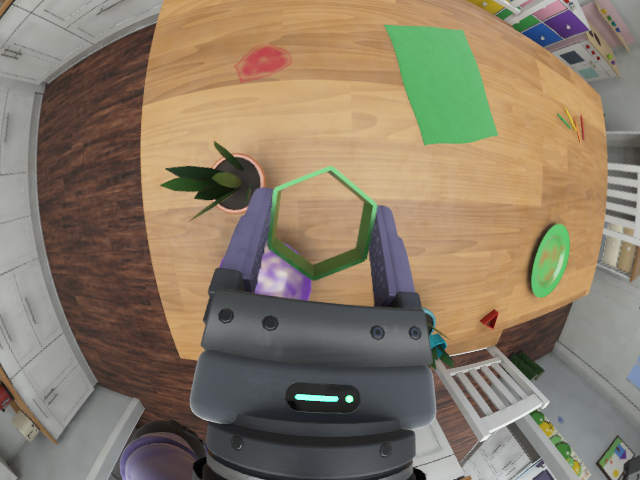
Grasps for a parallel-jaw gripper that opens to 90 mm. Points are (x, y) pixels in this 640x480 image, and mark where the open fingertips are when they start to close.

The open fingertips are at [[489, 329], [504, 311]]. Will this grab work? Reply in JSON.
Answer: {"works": false, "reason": "slips"}

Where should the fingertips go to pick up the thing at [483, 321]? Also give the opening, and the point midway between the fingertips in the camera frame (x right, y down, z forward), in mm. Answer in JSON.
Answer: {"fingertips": [[478, 328], [499, 305]], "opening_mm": 80, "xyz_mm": [428, 195, 485]}

